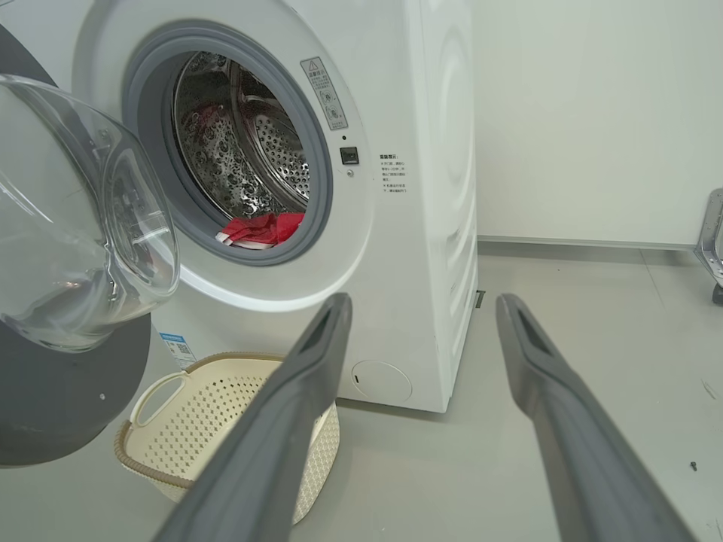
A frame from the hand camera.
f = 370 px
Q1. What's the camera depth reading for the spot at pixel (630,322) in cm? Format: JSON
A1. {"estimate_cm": 69.3}

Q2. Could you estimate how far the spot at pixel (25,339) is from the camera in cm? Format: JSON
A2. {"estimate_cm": 32.1}

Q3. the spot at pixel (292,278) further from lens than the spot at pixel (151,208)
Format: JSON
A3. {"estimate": true}

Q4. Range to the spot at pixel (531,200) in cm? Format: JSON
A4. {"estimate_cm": 88.8}

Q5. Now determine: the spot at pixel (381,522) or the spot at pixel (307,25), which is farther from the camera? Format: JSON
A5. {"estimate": "spot at pixel (381,522)"}

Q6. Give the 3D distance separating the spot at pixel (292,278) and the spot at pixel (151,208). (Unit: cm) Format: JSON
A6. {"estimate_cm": 19.2}

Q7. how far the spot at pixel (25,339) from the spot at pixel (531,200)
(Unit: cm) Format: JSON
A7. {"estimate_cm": 92.3}

